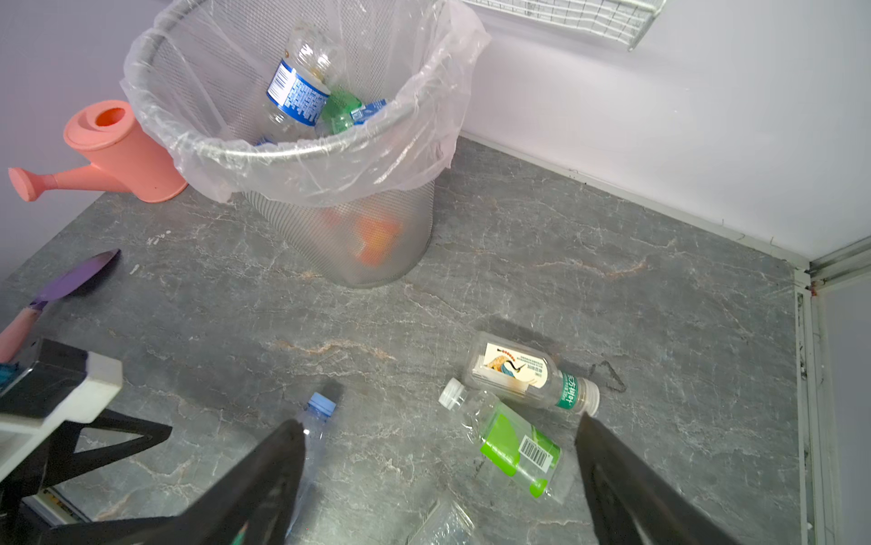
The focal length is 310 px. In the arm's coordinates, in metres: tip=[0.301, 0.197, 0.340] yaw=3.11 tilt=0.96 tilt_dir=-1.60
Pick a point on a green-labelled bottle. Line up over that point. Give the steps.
Green-labelled bottle: pixel (514, 445)
Where the gripper would land: (437, 437)
Offset right in the image ≈ 0.083 m
Offset up in the image ≈ -0.008 m
Image right, in the arm's axes = (cos(yaw), sin(yaw)) = (cos(3.11), sin(3.11)) = (-1.000, 0.032)
Image up, in the arm's axes = (-sin(yaw), cos(yaw)) = (-0.032, -1.000)
Move = offset right * image right + offset up * image up = 0.083 * (-1.000, 0.032) + (-0.008) * (-0.032, -1.000) = (-0.083, 0.011) m
Target = tip + move = (0.301, 0.197) + (-0.083, 0.011) = (0.218, 0.208) m
Length of the move = sqrt((-0.083)^2 + 0.011^2) = 0.084 m
Lined up to begin with (within 0.02 m)? 0.084 >= 0.02, so no
